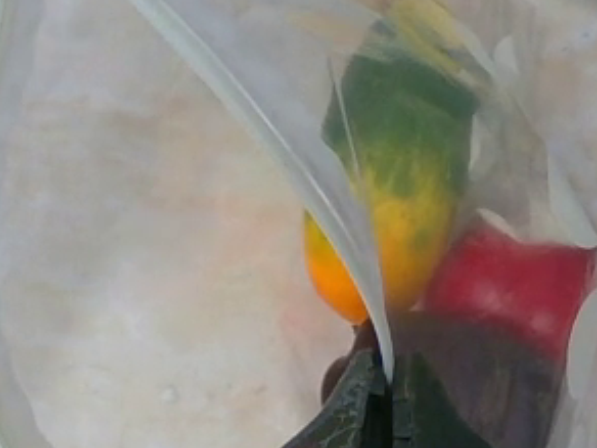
Estimate how far from the lens point x=189, y=352 is. I need it in cm. -> I'd say 38.7 cm.
Can you tell how far point x=248, y=399 is from the camera, in cm? -> I'd say 37.9 cm.
what is distance of point x=127, y=52 to the camera
I need it in cm. -> It's about 41.5 cm away.
What is the distance between the camera and point x=180, y=287, in cm? -> The camera is 39.3 cm from point x=180, y=287.
What distance separates point x=39, y=242 from the camera, in cm? -> 41.0 cm.
Let me know the depth of point x=180, y=250. I need it in cm. -> 39.5 cm from the camera.
What distance separates point x=248, y=399 from point x=39, y=242, in cm? -> roughly 12.9 cm
How far do you reckon point x=180, y=250 is from point x=180, y=287, in cm? -> It's about 1.8 cm.
